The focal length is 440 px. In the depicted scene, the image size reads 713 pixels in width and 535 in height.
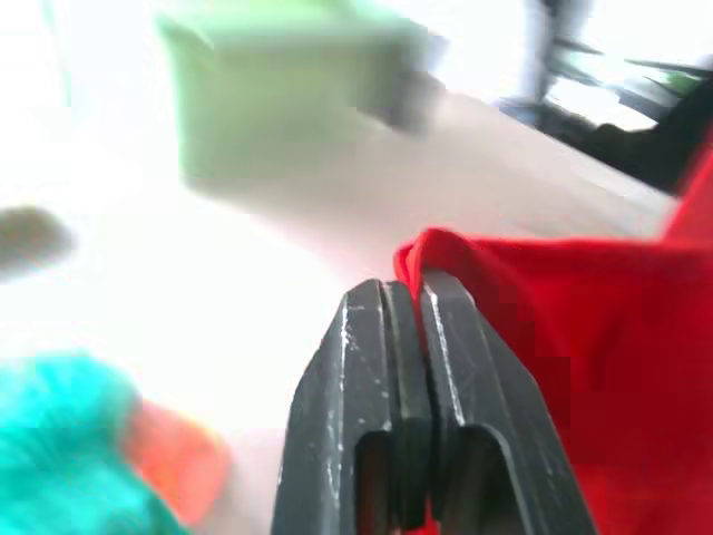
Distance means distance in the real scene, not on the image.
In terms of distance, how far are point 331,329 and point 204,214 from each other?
343mm

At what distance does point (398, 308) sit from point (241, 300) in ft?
0.84

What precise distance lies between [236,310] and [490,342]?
0.26 meters

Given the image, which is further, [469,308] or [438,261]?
[438,261]

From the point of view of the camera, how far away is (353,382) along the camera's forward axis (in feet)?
0.20

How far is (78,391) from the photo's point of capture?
0.18m

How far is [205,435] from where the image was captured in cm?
22.0

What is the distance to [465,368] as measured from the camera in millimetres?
61

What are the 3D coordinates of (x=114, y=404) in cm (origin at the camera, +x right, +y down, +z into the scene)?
(-10.4, 5.9, 18.5)

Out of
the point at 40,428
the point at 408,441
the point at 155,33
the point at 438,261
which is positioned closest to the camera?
the point at 408,441

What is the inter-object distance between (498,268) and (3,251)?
1.098 ft

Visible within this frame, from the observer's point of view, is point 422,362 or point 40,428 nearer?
point 422,362

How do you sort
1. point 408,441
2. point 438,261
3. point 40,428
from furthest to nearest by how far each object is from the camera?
point 40,428 → point 438,261 → point 408,441

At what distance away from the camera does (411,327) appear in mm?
70

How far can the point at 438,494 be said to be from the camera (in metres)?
0.06

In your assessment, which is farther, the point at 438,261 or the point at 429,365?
the point at 438,261

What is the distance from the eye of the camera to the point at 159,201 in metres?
0.39

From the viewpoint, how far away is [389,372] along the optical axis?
6.2 cm

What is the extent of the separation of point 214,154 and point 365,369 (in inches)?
13.49

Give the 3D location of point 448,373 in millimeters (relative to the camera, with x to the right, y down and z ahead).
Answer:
(12, 15, 61)

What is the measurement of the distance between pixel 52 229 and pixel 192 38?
0.561 ft

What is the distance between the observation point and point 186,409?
9.09 inches

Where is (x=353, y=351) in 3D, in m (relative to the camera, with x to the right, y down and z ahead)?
(-0.001, 0.013, 0.064)
